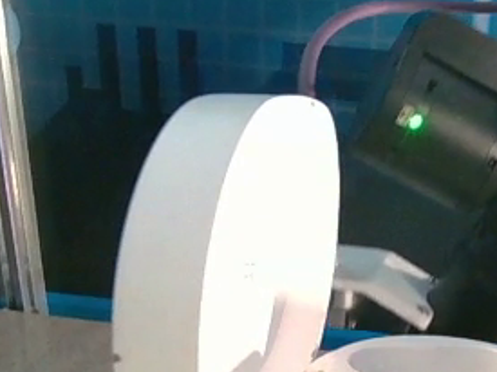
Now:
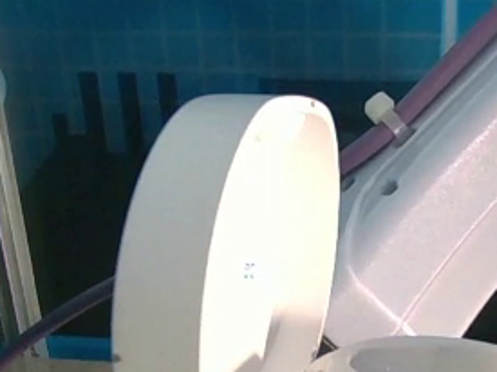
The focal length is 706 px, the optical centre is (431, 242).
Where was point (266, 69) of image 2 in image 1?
[291, 32]
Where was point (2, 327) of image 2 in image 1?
[3, 281]
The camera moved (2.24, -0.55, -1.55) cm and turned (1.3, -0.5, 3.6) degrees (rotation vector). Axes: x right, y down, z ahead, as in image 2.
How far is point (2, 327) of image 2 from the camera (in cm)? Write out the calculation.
Match in image 1: (3, 281)
Lens distortion: too large to triangulate
Estimated depth ~ 79.6 cm
